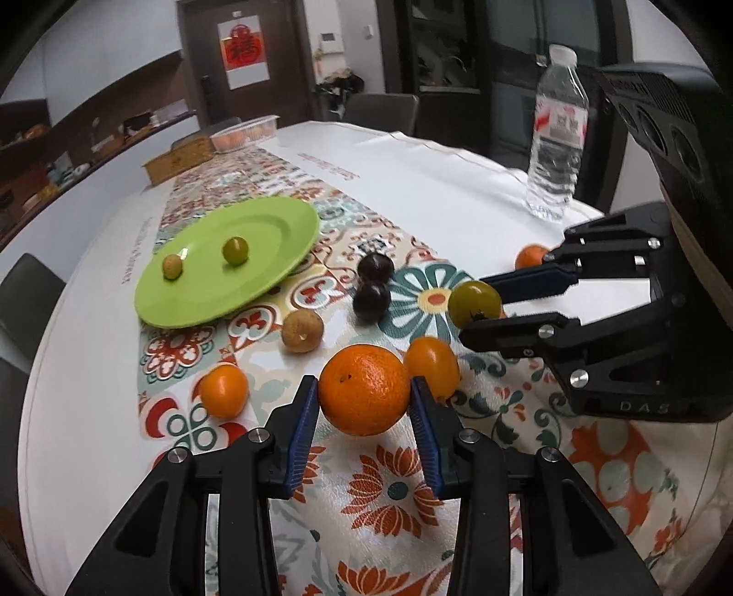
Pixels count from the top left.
How far from the camera would you say the patterned runner @ (x=394, y=495) is? [mm] Answer: Roughly 119mm.
Please tell me the depth of pixel (x=391, y=527) as seen from the camera. [mm] Answer: Roughly 108mm.
checking depth order, pixel (x=426, y=165) or pixel (x=595, y=216) nearer the camera? Answer: Pixel (x=595, y=216).
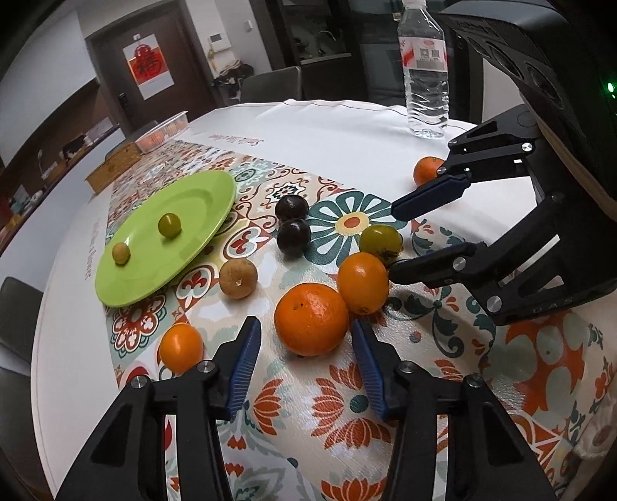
How far from the camera would you say the wooden box @ (x=112, y=170) is? [mm] Answer: Roughly 669mm.
Please tell me the depth of the large orange @ (x=311, y=318) as seen from the camera. [mm] Answer: Roughly 112mm.
checking depth order, pixel (x=239, y=154) or pixel (x=412, y=179) nearer the camera? Answer: Pixel (x=412, y=179).
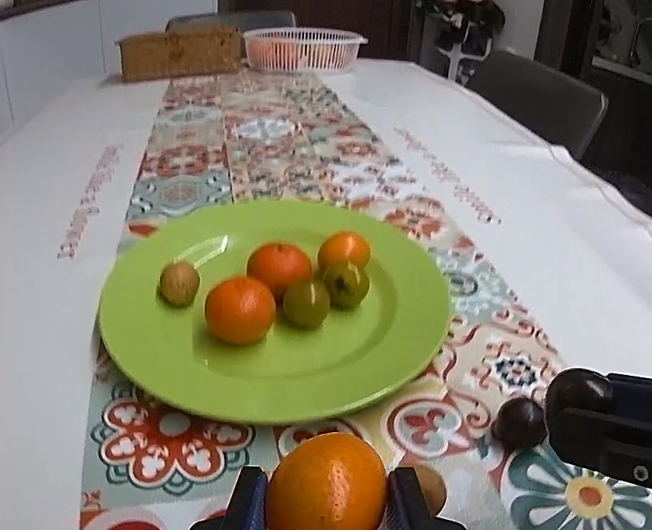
How far from the camera would you say the round orange fruit @ (x=327, y=506) is? [mm] Answer: Roughly 97mm.
Please tell me the depth of the lime-green plate @ (x=378, y=365) as seen from the camera. [mm] Answer: Roughly 250mm.
checking depth order, pixel (x=496, y=101) or pixel (x=585, y=352) nearer the camera? Answer: Pixel (x=585, y=352).
